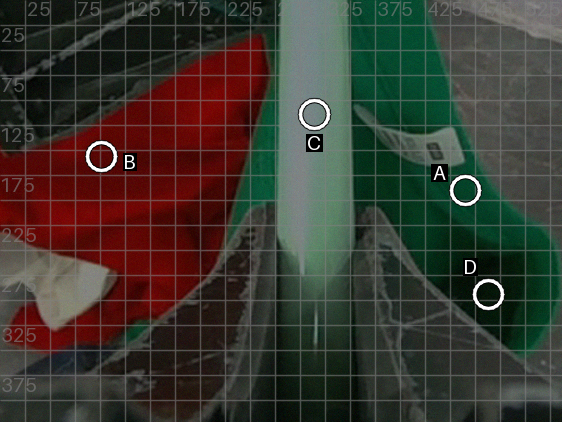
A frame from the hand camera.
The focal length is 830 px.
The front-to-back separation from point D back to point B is 0.19 meters.
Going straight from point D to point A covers 0.06 meters.
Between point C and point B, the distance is 0.39 meters.
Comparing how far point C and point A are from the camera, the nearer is point C.
